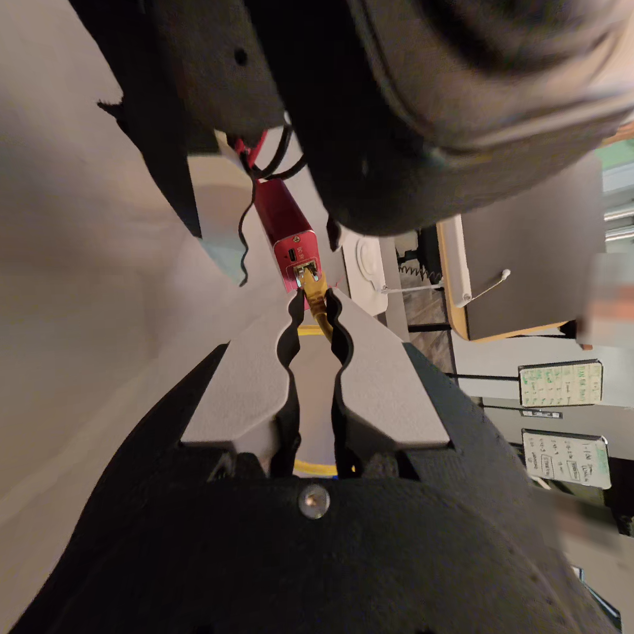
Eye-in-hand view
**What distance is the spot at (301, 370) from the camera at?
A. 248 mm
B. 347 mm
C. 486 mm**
B

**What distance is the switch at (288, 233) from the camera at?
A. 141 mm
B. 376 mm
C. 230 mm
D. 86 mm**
A

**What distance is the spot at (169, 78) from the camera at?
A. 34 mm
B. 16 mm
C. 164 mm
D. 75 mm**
D

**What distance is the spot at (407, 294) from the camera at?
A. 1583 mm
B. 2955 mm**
B

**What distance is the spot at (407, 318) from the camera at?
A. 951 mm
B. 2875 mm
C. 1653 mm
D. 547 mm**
B

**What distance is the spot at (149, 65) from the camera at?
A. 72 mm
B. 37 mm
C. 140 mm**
A

